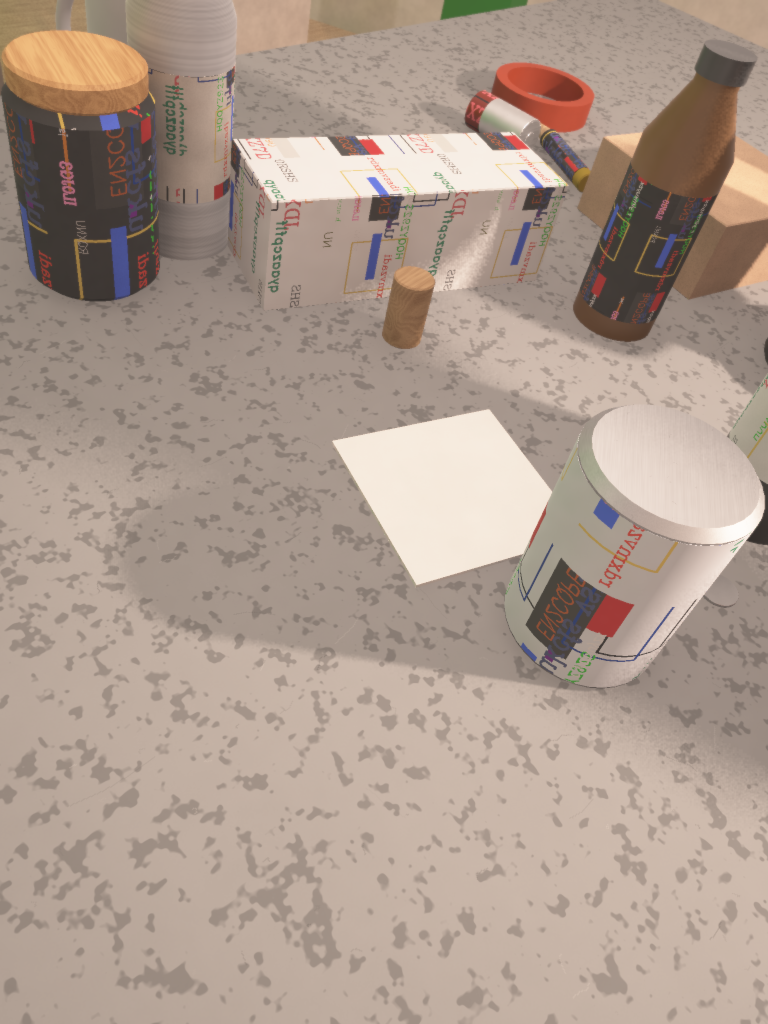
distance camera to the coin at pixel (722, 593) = 42.4 cm.
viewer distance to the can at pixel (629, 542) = 30.3 cm.
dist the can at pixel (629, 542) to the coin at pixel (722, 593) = 15.0 cm.
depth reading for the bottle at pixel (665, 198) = 49.2 cm.
